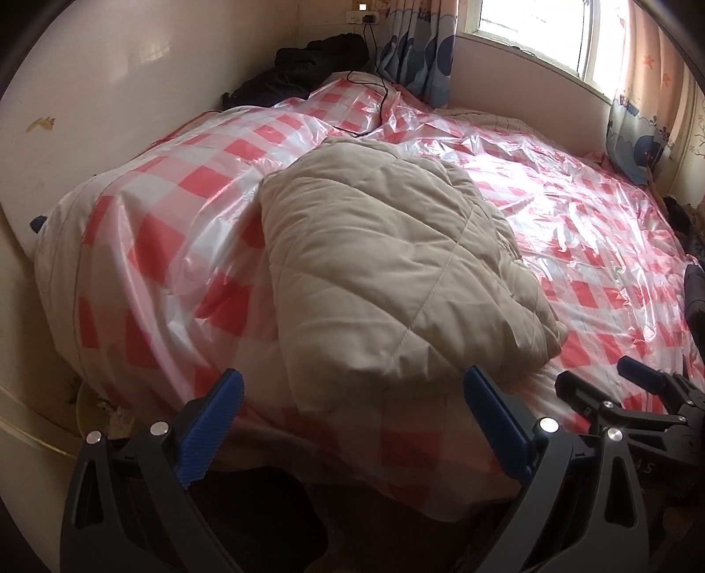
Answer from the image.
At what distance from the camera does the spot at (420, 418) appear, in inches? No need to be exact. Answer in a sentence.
As far as I can tell, the spot at (420, 418) is 8 inches from the camera.
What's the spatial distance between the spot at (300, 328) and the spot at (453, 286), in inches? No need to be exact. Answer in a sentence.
The estimated distance from the spot at (453, 286) to the spot at (300, 328) is 4 inches.
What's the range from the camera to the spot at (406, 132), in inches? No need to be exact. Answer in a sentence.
The spot at (406, 132) appears at a camera distance of 27 inches.
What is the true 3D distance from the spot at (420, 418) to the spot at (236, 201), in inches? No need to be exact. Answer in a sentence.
Measured in 3D, the distance from the spot at (420, 418) to the spot at (236, 201) is 12 inches.
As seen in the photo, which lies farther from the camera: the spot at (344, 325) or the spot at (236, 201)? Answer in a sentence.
Of the pair the spot at (344, 325) and the spot at (236, 201), the one farther out is the spot at (236, 201).
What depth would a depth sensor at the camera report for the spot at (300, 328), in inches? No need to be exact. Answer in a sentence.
In this image, the depth of the spot at (300, 328) is roughly 6 inches.
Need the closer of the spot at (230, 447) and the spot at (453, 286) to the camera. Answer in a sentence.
Looking at the spot at (230, 447) and the spot at (453, 286), the camera sits closer to the spot at (453, 286).
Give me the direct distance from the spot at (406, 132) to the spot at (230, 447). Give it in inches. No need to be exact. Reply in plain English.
Straight-line distance, the spot at (406, 132) to the spot at (230, 447): 33 inches.
